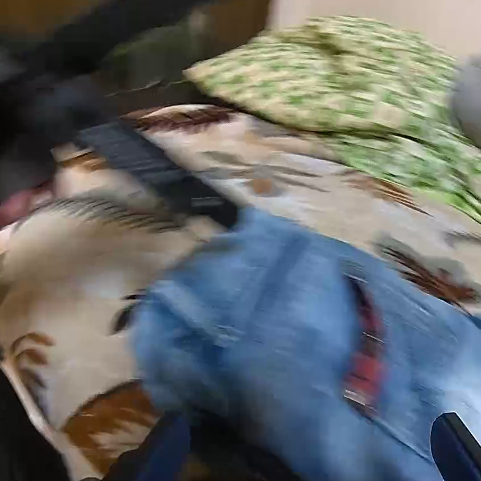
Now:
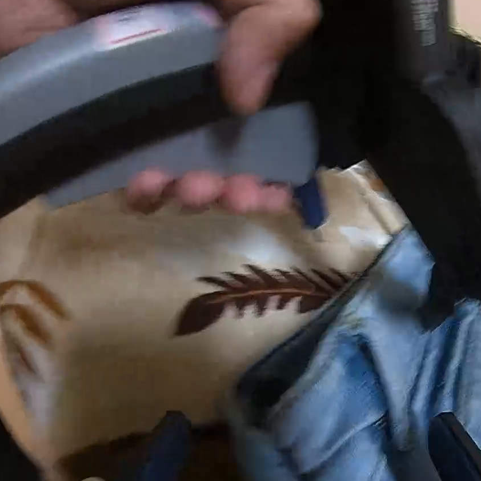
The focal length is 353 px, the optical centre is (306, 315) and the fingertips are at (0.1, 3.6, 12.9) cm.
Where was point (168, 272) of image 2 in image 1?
[100, 299]
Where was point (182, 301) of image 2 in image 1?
[113, 313]
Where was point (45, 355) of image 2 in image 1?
[45, 370]
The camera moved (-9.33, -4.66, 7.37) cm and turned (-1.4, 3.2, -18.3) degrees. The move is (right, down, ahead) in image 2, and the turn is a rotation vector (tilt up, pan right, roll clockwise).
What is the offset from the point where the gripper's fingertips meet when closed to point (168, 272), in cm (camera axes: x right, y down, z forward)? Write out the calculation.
Same point in image 1: (100, 299)
Lens distortion: too large to triangulate
Depth: about 16.5 cm
Right of the camera: about -6.9 cm
Down from the camera: about -2.2 cm
Offset = (right, down, depth) - fingertips = (-6.9, -2.2, 16.5) - (0.1, 3.6, 12.9) = (-7.0, -5.8, 3.6) cm
Between the fingers? no
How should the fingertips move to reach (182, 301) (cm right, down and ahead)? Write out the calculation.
Same point in image 1: (113, 313)
Lens distortion: too large to triangulate
Depth: about 16.0 cm
Right of the camera: about -5.9 cm
Down from the camera: about -0.7 cm
Offset = (right, down, depth) - fingertips = (-5.9, -0.7, 16.0) - (0.1, 3.6, 12.9) = (-6.0, -4.3, 3.1) cm
Between the fingers? no
